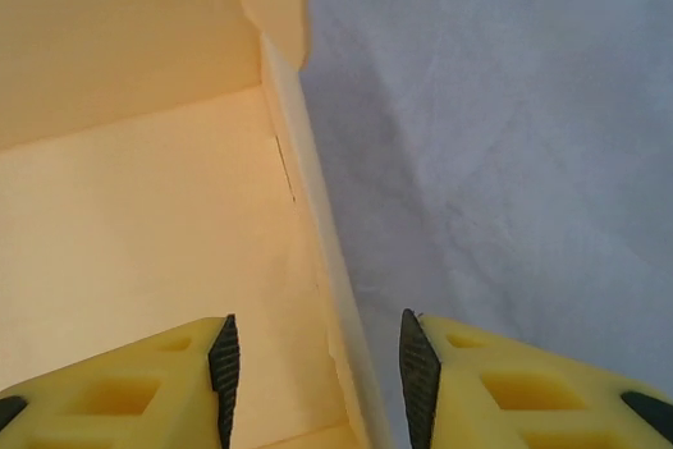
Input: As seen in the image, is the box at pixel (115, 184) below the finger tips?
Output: No.
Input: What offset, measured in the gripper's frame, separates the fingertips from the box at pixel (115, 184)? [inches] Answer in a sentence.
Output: From the current fingertip position, the box is reached by moving 2.3 in to the left, 0.0 in up and 2.3 in forward.
